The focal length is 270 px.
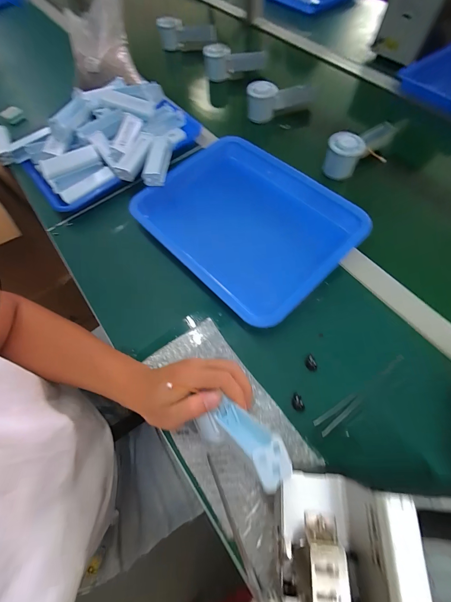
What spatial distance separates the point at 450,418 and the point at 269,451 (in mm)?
248

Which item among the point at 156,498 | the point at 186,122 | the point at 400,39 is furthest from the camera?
the point at 400,39

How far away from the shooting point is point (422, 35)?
2.042ft

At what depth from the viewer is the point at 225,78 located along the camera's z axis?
673 mm

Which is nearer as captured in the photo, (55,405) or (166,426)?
(166,426)

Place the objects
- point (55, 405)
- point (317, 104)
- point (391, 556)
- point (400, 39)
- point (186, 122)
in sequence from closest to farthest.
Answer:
point (391, 556), point (55, 405), point (186, 122), point (400, 39), point (317, 104)

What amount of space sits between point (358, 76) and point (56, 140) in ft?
2.564

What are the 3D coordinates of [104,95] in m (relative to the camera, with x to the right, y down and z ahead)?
(-0.249, -0.423, 0.535)

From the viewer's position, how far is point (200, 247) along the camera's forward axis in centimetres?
62.5

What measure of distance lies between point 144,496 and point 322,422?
0.330m

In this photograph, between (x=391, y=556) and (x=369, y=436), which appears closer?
(x=391, y=556)

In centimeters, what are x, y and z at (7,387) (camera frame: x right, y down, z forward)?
(-21.5, 8.5, 26.3)

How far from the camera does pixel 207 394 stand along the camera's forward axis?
0.895 ft

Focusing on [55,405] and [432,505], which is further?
[55,405]

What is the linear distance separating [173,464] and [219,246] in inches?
17.52

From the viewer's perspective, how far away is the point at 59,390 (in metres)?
0.377

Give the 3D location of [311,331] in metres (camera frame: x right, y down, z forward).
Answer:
(0.120, 0.042, 0.378)

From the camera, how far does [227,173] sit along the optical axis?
52.2 centimetres

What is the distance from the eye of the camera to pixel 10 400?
25.8 cm

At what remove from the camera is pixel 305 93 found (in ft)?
1.833

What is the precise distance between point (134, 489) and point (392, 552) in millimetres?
410

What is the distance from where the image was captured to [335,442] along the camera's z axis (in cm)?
31.8

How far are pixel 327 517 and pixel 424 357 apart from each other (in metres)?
0.228
